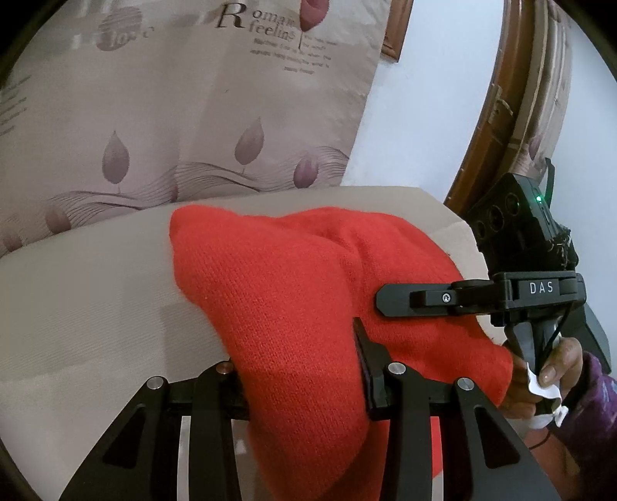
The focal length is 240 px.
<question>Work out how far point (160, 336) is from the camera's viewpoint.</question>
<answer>19.0 centimetres</answer>
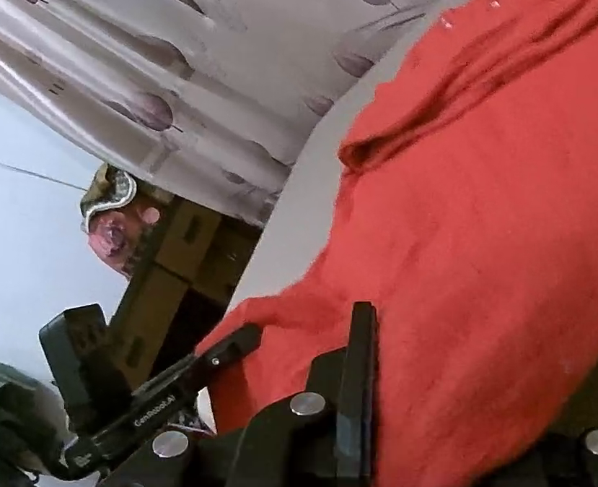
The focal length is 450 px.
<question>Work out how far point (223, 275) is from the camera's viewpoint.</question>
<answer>137.0 centimetres</answer>
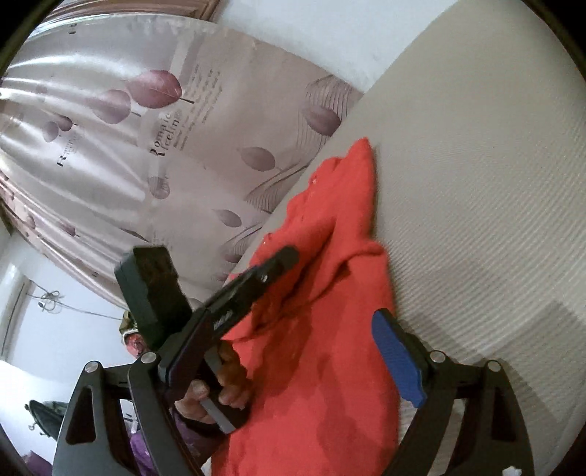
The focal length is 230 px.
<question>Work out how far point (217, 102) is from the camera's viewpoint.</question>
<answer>34.7 centimetres</answer>
